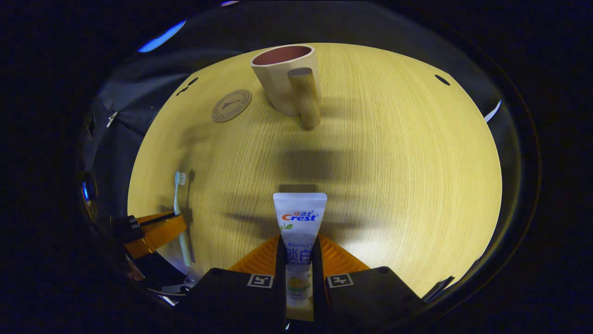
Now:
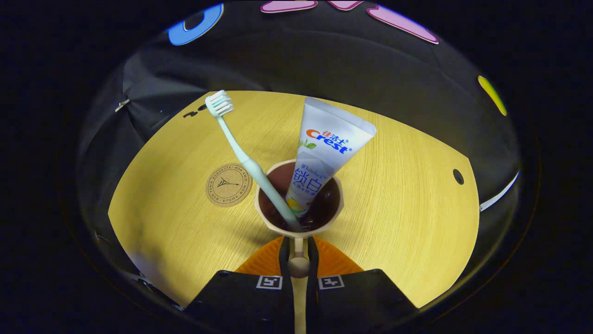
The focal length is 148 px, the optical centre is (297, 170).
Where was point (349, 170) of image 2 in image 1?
[332, 74]
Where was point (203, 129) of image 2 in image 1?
[198, 94]
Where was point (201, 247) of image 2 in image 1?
[215, 168]
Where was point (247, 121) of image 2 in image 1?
[235, 73]
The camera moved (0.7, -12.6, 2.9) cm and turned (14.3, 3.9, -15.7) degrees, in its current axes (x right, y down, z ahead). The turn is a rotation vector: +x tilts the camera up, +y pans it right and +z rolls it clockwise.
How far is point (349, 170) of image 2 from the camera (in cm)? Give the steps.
In image 1: (332, 74)
Lens distortion: too large to triangulate
Estimated depth ≈ 24.4 cm
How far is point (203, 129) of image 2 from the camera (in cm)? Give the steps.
In image 1: (198, 94)
Lens distortion: too large to triangulate
Estimated depth ≈ 33.8 cm
